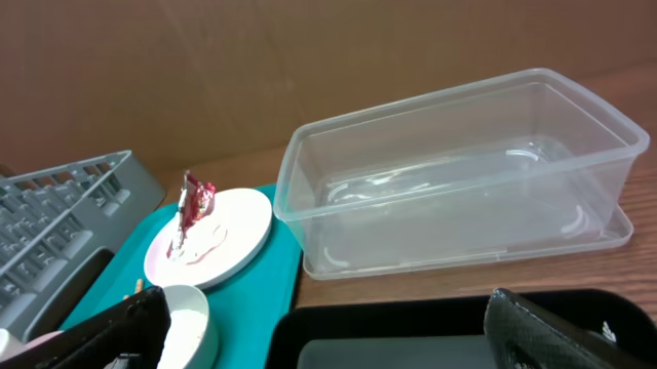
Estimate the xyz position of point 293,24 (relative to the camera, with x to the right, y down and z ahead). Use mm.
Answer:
(-52, -253, 526)

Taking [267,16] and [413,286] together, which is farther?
[267,16]

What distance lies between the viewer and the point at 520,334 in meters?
0.08

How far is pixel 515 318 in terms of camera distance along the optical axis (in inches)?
3.19

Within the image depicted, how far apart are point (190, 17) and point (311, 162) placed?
0.32 m

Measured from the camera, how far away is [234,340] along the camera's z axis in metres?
0.34

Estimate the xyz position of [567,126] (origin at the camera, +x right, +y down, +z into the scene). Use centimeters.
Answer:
(26.3, -6.2, 35.9)

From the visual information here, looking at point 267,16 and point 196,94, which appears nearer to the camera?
point 267,16

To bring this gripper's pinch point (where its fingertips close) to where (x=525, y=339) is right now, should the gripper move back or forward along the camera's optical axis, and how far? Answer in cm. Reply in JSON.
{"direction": "back", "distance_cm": 1.7}

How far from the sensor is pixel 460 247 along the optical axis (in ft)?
1.09

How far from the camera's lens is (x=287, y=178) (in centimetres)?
36.7

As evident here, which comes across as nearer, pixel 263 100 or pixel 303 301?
pixel 303 301

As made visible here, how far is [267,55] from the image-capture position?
1.839 feet

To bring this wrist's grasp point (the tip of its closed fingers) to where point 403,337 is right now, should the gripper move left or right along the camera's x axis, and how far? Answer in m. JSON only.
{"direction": "right", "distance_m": 0.068}

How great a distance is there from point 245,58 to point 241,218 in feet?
0.90

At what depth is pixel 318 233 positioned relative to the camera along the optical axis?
32.6 cm

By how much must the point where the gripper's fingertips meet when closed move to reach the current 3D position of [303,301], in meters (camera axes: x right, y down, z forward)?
(-0.024, 0.091, 0.259)

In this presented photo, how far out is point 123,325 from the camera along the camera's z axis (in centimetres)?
7.5

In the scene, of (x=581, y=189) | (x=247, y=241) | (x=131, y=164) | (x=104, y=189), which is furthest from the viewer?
(x=131, y=164)

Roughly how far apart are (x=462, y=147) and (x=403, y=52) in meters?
0.20

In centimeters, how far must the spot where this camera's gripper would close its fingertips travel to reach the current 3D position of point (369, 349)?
22.7

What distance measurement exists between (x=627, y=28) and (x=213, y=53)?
649 millimetres

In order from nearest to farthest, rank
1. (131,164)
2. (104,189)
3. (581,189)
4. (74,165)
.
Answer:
(581,189)
(104,189)
(131,164)
(74,165)

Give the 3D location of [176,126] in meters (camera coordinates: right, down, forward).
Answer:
(-0.299, -0.113, 0.663)

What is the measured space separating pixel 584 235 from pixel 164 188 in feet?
2.20

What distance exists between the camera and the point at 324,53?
55.2cm

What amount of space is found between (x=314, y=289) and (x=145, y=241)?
12.66 inches
